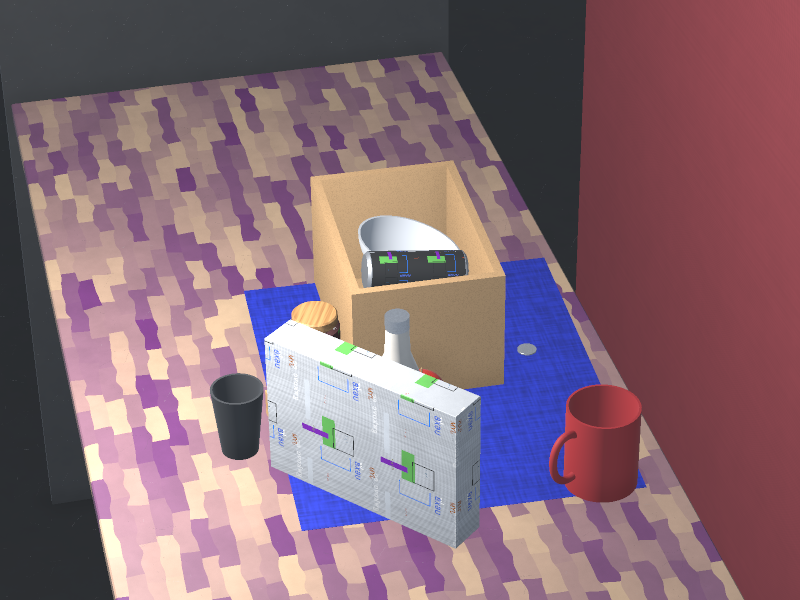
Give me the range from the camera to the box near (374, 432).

The depth is 2.78m.

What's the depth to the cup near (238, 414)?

The cup near (238, 414) sits about 2.89m away.

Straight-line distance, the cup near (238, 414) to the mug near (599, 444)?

Roughly 0.45m in a straight line.

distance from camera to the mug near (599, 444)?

2.81m or so.

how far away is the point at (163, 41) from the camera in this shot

Close to 3.73m.

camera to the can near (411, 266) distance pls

3.03m from the camera.

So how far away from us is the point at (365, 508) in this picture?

Estimated at 2.86m.

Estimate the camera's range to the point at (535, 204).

Around 5.01m.

